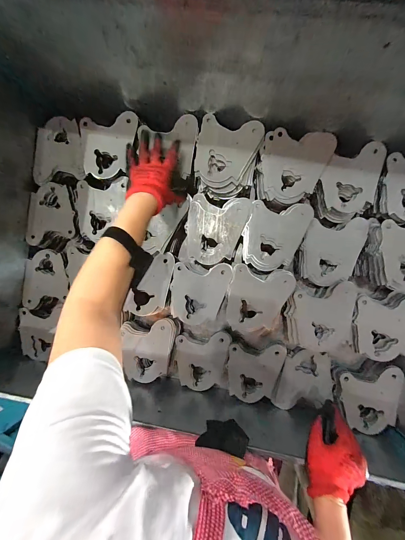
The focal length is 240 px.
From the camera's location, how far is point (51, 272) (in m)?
0.610

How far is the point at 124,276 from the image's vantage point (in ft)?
1.125

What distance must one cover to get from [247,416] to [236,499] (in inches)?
15.78

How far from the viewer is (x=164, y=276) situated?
0.547 meters

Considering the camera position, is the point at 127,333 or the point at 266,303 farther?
the point at 127,333

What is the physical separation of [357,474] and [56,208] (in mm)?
795

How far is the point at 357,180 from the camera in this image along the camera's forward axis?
505 millimetres

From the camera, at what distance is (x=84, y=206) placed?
0.561 m

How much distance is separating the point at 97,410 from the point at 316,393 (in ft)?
1.795

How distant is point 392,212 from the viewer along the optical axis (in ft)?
1.634

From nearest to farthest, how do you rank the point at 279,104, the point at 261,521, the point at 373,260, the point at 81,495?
the point at 81,495 → the point at 261,521 → the point at 279,104 → the point at 373,260

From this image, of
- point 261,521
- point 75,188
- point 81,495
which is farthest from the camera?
point 75,188

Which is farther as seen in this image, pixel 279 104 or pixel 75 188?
pixel 75 188

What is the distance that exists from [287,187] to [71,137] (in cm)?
51.3

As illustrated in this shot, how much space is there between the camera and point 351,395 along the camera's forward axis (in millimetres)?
532

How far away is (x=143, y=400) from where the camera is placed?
52.6cm

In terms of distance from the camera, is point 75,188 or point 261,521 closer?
point 261,521

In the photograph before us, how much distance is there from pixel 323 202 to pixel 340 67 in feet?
0.768

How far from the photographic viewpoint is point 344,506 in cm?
36.1

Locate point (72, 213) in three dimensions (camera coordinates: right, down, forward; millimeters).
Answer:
(-312, -134, 565)

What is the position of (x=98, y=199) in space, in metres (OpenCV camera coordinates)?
(-0.244, -0.165, 0.555)

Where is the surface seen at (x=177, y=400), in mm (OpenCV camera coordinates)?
(-60, 310, 563)

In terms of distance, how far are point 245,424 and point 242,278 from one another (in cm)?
35.5
